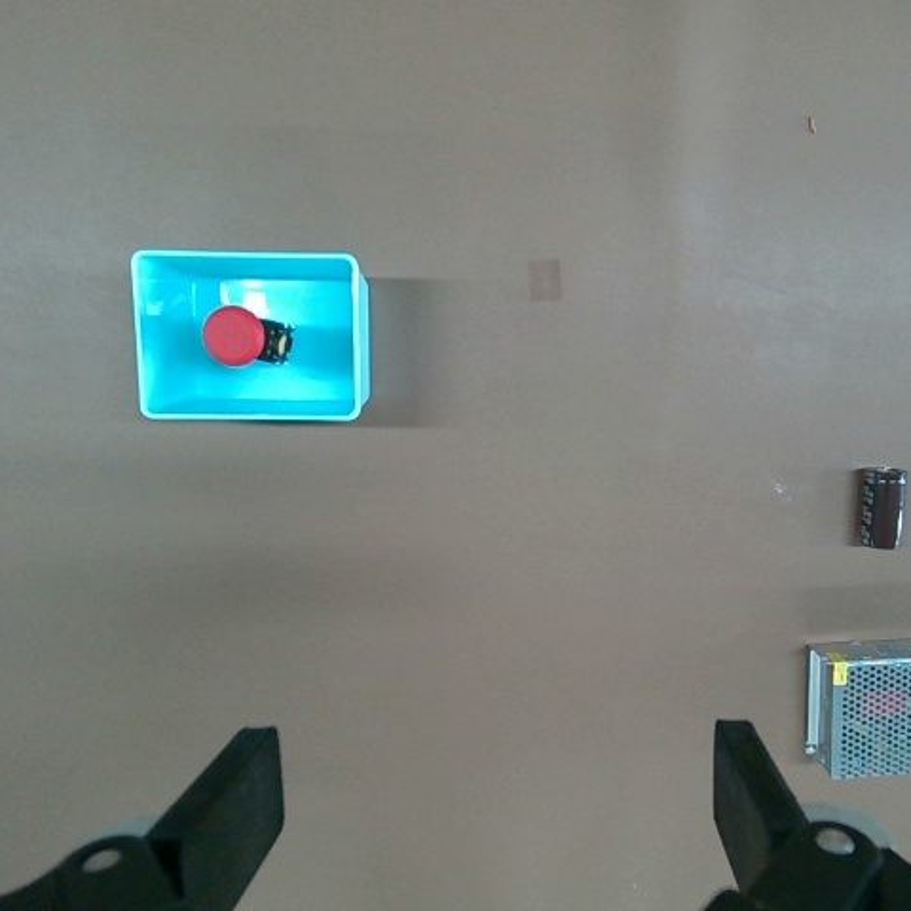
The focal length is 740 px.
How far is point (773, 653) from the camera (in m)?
0.603
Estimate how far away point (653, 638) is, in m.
0.596
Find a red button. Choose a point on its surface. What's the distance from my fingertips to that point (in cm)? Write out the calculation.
Where the fingertips would meet: at (502, 741), depth ≈ 16.4 cm
Red button: at (232, 333), depth ≈ 46.9 cm
Forward = object depth - fingertip depth = 46.9 - 16.4 = 30.5 cm
Right of the fingertips ≈ -19.2 cm
Down from the fingertips ≈ -14.6 cm
Total distance = sqrt(forward^2 + right^2 + down^2) = sqrt(30.5^2 + (-19.2)^2 + (-14.6)^2) = 38.9 cm
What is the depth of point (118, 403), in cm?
54.8
